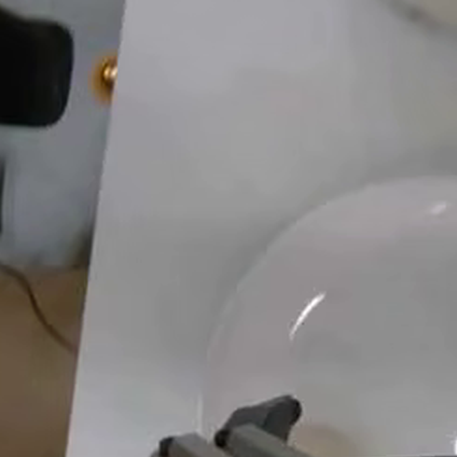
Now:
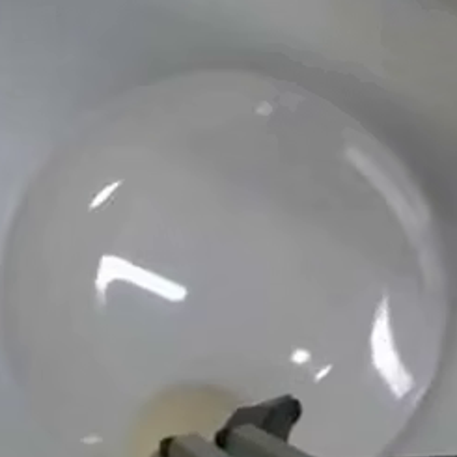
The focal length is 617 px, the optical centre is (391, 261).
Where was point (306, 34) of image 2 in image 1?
[400, 134]
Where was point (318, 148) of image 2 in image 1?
out of view
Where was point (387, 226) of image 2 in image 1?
out of view
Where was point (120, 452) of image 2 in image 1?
out of view
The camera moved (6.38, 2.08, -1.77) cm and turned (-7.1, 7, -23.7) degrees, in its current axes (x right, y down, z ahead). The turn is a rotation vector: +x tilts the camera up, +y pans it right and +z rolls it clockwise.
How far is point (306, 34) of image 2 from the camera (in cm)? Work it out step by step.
Same point in image 1: (400, 134)
Lens distortion: small
With the camera's turn undone = (400, 134) rotated by (7.1, -7, 23.7) degrees = (394, 53)
Disparity in x = 394 − 306 = 88 px
Pixels from centre = 394 − 391 = 3 px
Depth = (focal length × move right − pixels from centre × move ahead) / disparity = (617 × 6.38 − 3 × (-1.77)) / 88 = (3936.46 − (-5.31)) / 88 = 3941.77 / 88 = 44.8 cm
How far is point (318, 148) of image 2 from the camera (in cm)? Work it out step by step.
Same point in image 1: out of view, so can't triangulate
Depth ≈ 44.9 cm
